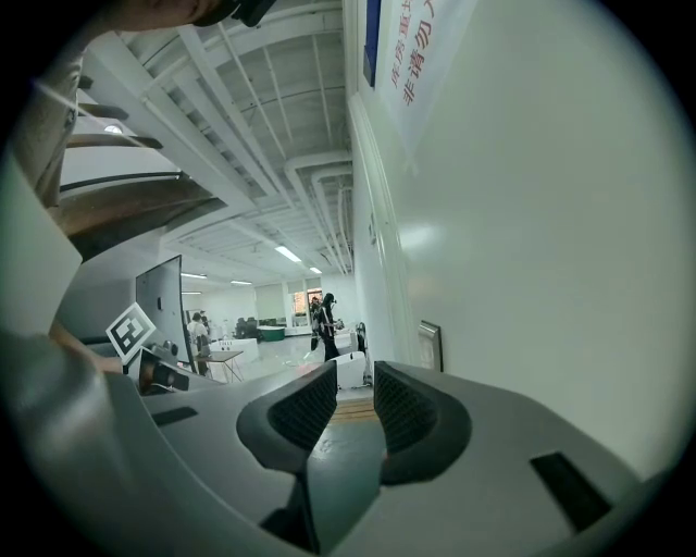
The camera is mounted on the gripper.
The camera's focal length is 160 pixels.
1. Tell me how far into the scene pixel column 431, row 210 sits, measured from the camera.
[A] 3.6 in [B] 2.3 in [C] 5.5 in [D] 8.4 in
D
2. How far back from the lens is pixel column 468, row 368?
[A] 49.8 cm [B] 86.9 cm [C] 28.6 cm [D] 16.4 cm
D
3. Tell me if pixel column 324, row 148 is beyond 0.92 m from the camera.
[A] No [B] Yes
B
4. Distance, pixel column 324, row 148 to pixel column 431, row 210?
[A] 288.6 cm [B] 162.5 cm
B
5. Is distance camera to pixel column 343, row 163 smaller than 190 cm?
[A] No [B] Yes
B
